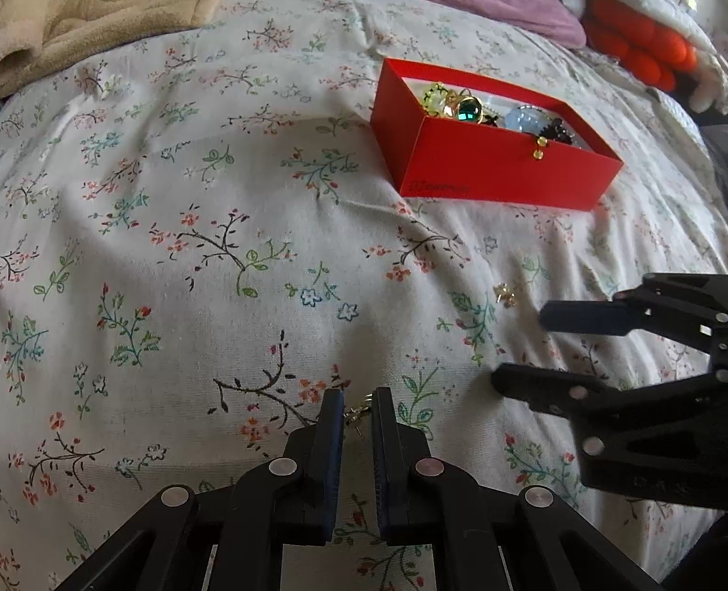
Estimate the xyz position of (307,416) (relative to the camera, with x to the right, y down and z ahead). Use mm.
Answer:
(-22, 48, 131)

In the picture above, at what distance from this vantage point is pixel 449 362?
0.150m

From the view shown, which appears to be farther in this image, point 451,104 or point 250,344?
point 451,104

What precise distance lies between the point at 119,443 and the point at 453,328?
0.162m

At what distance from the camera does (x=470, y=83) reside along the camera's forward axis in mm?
230

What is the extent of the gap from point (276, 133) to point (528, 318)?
0.200m

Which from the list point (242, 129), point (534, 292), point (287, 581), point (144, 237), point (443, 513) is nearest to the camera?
point (443, 513)

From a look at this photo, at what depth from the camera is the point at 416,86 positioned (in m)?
0.218

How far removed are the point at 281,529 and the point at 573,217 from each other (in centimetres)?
27.7

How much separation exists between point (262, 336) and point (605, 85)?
2.211ft

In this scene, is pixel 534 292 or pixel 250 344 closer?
pixel 250 344

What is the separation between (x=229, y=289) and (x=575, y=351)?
184mm

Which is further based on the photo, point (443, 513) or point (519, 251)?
point (519, 251)

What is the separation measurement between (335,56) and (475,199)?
23.7 cm

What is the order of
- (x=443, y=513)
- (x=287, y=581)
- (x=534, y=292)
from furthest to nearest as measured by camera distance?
(x=534, y=292)
(x=287, y=581)
(x=443, y=513)

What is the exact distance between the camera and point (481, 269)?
18.7 centimetres

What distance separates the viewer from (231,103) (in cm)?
23.8

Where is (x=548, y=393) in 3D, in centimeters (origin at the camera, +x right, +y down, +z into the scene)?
(7.5, 3.9, 12.3)

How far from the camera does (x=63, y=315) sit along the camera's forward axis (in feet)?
0.452

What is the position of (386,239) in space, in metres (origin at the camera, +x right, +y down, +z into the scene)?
(0.012, -0.030, 0.183)

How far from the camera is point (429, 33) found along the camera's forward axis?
358 mm

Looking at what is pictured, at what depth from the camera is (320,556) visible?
0.098 m

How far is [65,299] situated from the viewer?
142 mm
